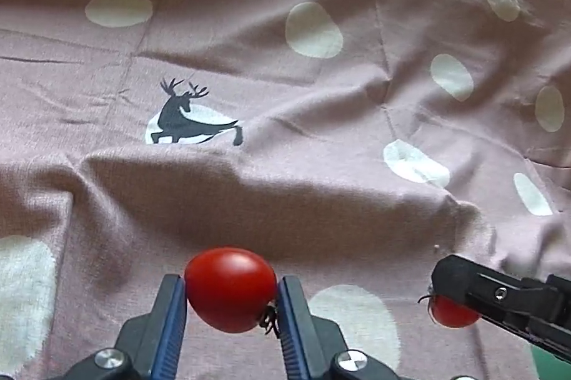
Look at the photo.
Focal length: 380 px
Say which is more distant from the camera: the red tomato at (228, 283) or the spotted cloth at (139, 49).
The spotted cloth is further away.
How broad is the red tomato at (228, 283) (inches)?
It measures about 1.1 in.
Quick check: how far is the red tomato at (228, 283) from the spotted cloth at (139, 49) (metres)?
Around 0.249 m.
